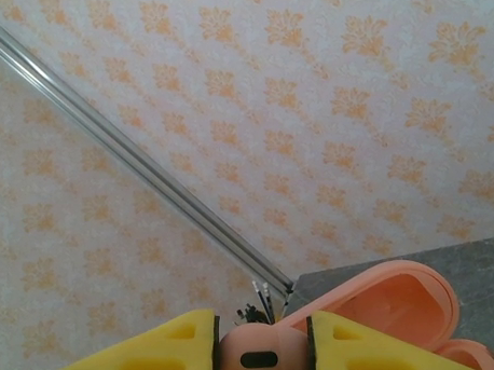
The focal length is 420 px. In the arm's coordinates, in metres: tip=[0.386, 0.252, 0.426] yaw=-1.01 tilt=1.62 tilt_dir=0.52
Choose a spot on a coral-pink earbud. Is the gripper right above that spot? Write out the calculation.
Coral-pink earbud: pixel (261, 359)
Going straight down, the gripper lands at: (269, 333)
Offset right in the picture ~ 0.001 m
Offset up in the picture ~ -0.010 m
Picture right, in the arm's axes = (cos(yaw), sin(yaw)) = (cos(-1.01), sin(-1.01)) = (0.532, -0.847)
Picture up, in the arm's axes = (-sin(yaw), cos(yaw)) = (0.847, 0.532)
Move = offset right * picture right + offset up * picture up = 0.001 * (0.532, -0.847) + (-0.010) * (0.847, 0.532) = (-0.008, -0.006) m
Target = tip + move = (0.386, 0.252) + (-0.008, -0.006) = (0.378, 0.246) m
Length of the move = sqrt((-0.008)**2 + (-0.006)**2) = 0.010 m
Lined up (within 0.02 m)? 0.010 < 0.02, so yes
